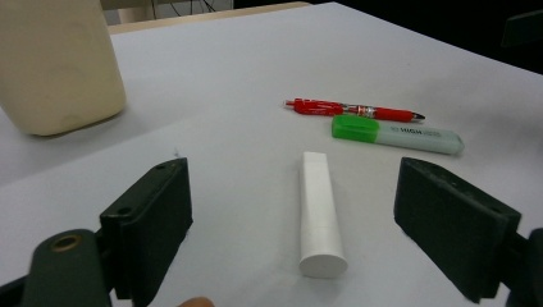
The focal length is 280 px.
far object the marker @ 396,134 vs the cup @ 58,64: the marker
the cup @ 58,64 / the marker @ 396,134 distance: 28 centimetres
larger camera distance the tube @ 320,214 or the point at 302,104: the point at 302,104
the tube @ 320,214–the point at 370,251 distance: 4 centimetres
distance camera to the point at 327,35: 48 centimetres
the point at 316,174 camera range: 20 centimetres
